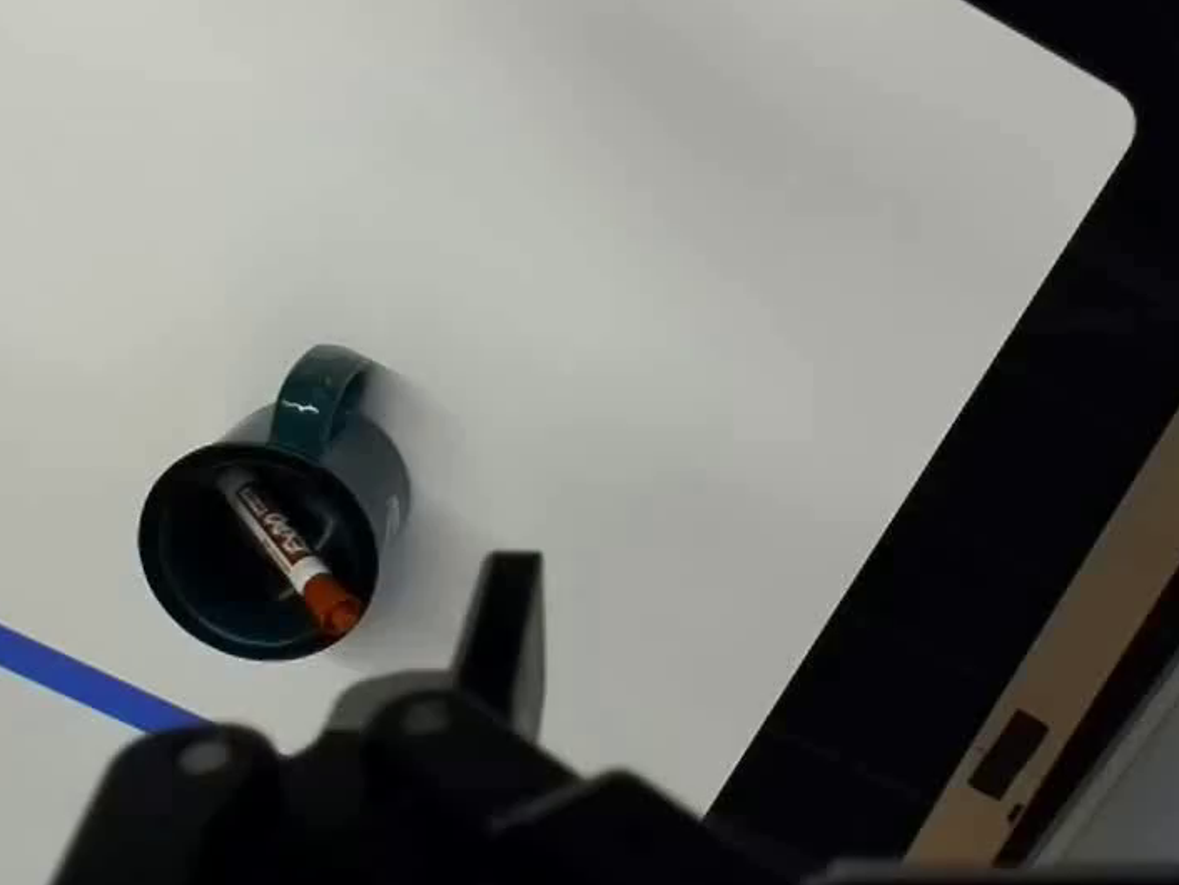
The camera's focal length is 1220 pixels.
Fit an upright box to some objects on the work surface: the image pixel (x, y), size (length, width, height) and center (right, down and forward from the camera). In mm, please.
dark green mug: [338, 476], [128, 97, 91], [-131, 24, 574] mm

